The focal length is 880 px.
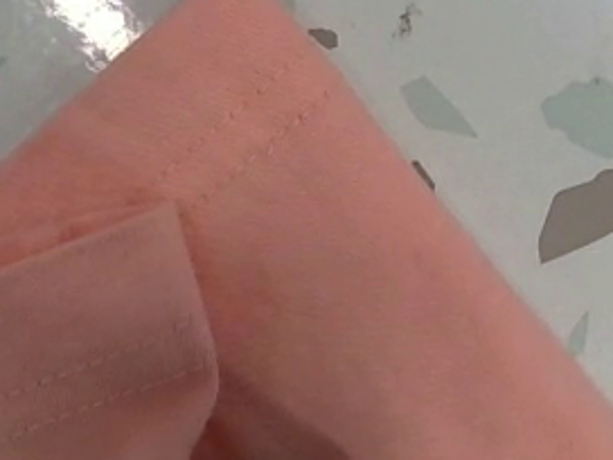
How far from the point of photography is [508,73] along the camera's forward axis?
160 mm

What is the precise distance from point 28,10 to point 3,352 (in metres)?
0.055

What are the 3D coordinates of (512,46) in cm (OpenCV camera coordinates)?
(3.7, -3.2, 16.0)

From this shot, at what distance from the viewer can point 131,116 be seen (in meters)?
0.142

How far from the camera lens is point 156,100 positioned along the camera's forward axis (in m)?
0.142

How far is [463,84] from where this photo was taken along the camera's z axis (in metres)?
0.159

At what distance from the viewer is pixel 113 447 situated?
145 millimetres

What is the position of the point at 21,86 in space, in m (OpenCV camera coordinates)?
(-0.046, -0.023, 0.147)

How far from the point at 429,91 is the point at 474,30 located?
0.013m

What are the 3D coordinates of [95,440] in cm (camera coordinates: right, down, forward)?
(-3.5, 3.5, 14.4)

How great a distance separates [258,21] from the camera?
0.146 metres

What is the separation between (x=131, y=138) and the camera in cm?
14.2

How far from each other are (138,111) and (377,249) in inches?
1.76

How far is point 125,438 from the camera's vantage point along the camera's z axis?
0.145 meters

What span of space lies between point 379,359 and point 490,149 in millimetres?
43

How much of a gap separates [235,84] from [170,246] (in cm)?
2.8

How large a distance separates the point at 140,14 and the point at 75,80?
0.015 m

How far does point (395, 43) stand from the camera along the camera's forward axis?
157 millimetres
